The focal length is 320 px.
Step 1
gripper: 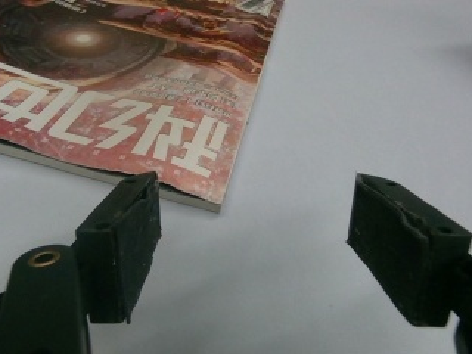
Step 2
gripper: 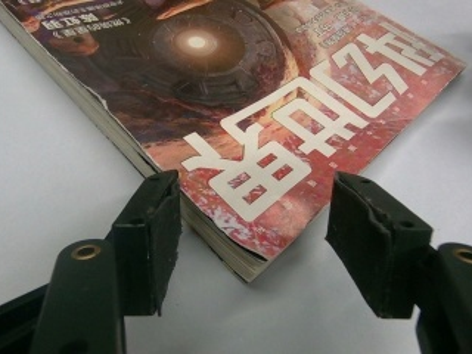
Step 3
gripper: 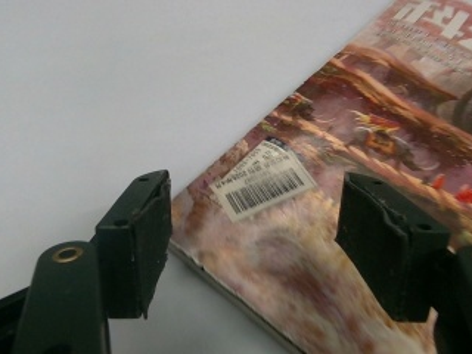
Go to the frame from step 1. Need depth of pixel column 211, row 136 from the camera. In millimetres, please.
About 169mm.
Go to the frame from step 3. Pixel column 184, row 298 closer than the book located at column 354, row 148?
yes
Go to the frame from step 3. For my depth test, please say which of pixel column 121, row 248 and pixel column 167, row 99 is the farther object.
Pixel column 167, row 99 is more distant.
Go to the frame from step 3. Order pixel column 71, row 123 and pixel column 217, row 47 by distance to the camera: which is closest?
Pixel column 71, row 123, I think.
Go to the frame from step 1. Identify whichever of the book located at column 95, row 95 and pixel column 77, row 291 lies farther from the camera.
The book located at column 95, row 95 is the more distant one.
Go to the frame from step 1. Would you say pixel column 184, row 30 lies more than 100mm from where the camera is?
yes
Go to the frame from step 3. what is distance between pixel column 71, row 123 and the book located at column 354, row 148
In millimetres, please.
Just about 131mm.
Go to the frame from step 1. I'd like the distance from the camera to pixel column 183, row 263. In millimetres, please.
That's 130mm.
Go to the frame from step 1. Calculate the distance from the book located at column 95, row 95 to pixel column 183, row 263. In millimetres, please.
Roughly 110mm in a straight line.
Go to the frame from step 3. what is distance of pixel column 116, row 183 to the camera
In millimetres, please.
It's 131mm away.
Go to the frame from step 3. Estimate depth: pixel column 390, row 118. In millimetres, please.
Somewhere near 162mm.
